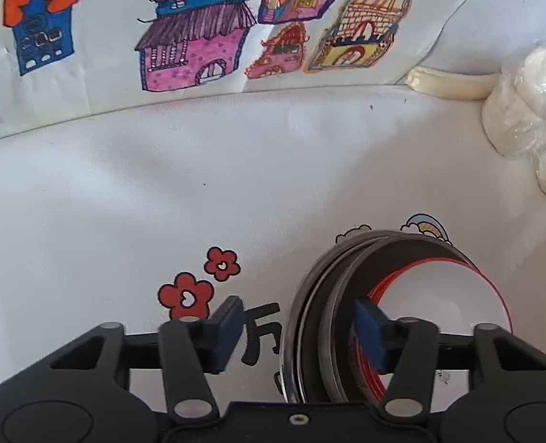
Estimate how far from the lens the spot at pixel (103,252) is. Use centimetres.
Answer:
19.4 cm.
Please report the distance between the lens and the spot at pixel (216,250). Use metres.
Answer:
0.218 m.
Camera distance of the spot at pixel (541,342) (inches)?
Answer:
10.8 in.
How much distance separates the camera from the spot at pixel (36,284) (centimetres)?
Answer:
17.2 cm.
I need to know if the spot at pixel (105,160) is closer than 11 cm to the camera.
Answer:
No.
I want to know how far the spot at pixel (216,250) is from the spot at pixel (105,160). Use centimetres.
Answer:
9.4 cm.
